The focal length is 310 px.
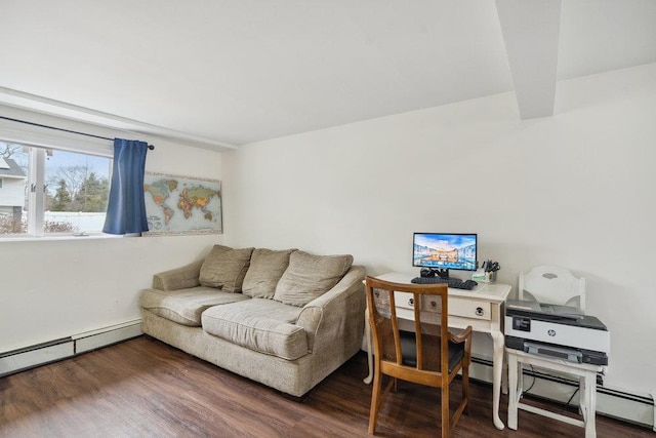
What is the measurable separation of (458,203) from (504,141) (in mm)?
566

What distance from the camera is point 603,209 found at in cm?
202

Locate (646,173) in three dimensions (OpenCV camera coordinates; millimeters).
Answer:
(1962, -278, 1904)

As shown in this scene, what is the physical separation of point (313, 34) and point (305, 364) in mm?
2049

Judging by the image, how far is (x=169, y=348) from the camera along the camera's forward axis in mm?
3027

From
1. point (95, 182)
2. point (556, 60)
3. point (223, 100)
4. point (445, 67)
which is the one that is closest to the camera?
point (556, 60)

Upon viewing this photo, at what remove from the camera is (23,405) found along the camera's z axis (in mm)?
2068

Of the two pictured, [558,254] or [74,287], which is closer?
[558,254]

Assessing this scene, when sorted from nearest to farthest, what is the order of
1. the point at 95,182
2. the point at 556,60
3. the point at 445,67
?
the point at 556,60
the point at 445,67
the point at 95,182

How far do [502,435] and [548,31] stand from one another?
83.0 inches

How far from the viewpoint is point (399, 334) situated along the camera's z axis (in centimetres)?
183

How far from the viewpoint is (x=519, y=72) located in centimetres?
164

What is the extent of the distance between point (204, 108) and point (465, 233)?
94.9 inches

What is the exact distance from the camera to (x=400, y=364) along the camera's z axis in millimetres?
1802

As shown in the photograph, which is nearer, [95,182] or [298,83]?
[298,83]

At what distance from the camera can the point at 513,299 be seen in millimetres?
2289

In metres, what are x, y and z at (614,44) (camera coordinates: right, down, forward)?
(1.58, -0.96, 1.71)

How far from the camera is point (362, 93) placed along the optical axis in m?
2.38

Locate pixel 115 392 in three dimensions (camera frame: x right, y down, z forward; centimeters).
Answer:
(-154, 126, 224)

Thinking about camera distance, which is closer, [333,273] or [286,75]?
[286,75]

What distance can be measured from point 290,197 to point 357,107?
51.8 inches

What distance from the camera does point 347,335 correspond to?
8.57ft

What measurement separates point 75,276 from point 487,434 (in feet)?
11.7
